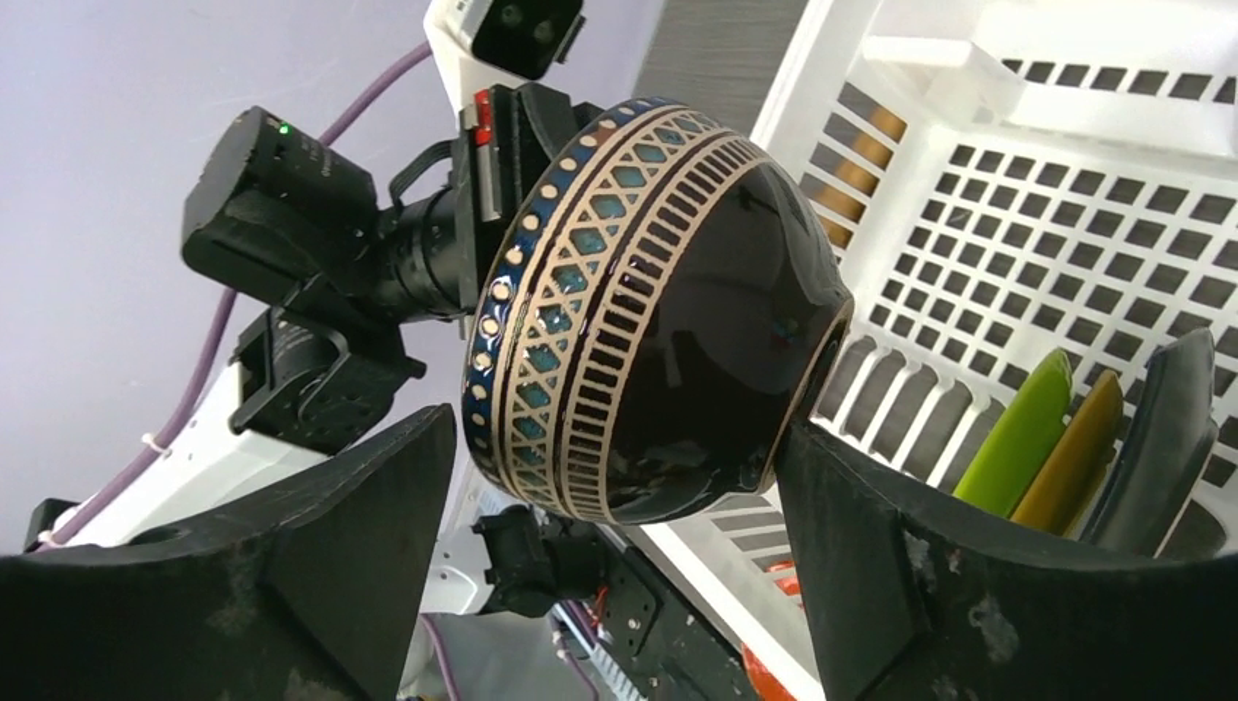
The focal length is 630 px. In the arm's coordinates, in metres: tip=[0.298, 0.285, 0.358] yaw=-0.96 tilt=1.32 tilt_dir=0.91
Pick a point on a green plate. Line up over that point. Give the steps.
Green plate: pixel (1025, 437)
Spot straight below the gripper: (610, 423)
Gap right in the picture ≈ 0.023 m
Gap up in the picture ≈ 0.018 m (measured in the arm's xy plane; from this camera angle, the point appears below the landing spot)
Picture right, in the arm's axes = (cos(yaw), sin(yaw)) = (cos(-0.96), sin(-0.96)) = (0.574, -0.819)
Picture up, in the arm's axes = (-sin(yaw), cos(yaw)) = (0.819, 0.574)
Move = gap right * picture right + gap up * picture up = 0.023 * (0.574, -0.819) + 0.018 * (0.819, 0.574) = (0.028, -0.009) m
Target = tip + move = (0.298, 0.285) + (0.028, -0.009) = (0.326, 0.276) m
Length of the move = sqrt(0.028^2 + (-0.009)^2) = 0.029 m
Lined up to begin with (within 0.02 m)? 0.029 >= 0.02, so no
